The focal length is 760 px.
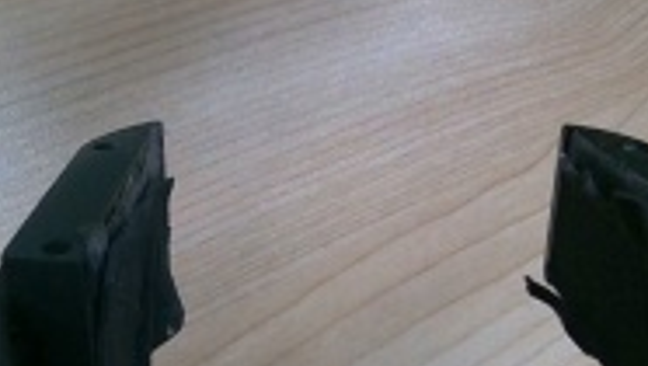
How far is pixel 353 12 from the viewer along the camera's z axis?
0.568 ft

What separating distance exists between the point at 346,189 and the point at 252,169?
21mm

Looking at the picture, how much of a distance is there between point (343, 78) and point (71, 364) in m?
0.110

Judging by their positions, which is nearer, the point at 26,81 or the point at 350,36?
the point at 26,81

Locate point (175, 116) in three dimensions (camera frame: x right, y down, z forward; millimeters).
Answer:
(-30, -14, 152)

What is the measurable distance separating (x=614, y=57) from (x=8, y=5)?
0.149 metres

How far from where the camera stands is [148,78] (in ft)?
0.497

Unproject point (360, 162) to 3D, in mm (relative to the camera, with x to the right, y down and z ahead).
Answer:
(8, -5, 166)

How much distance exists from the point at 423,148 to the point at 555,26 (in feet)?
0.176

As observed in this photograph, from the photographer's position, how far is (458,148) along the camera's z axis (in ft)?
0.578

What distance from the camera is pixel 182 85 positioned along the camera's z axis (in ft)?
0.505

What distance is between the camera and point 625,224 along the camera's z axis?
85 millimetres

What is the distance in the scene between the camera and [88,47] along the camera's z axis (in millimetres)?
148

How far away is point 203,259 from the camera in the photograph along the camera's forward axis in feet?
0.487

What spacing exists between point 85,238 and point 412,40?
0.123m

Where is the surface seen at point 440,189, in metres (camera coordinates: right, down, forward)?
(0.026, 0.001, 0.172)

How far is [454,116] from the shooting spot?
17.8 centimetres

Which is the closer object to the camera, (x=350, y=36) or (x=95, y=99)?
(x=95, y=99)

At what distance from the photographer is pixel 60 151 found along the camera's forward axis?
0.142 m
